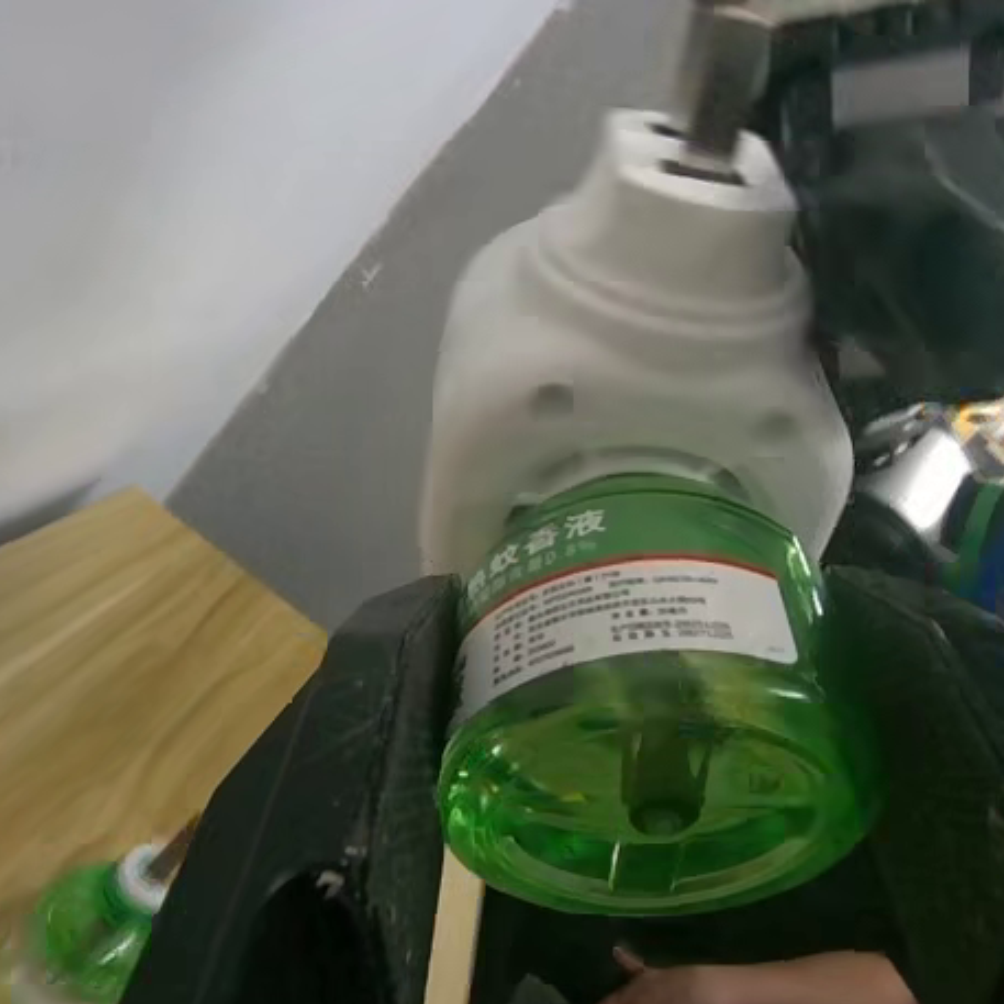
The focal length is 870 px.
<question>How far away from the viewer does the mosquito repellent heater sit?</question>
<answer>95 mm</answer>
<question>gripper aperture needed for the green liquid bottle?</question>
<answer>33 mm</answer>
<question>The green liquid bottle — real length?</question>
<answer>47 mm</answer>
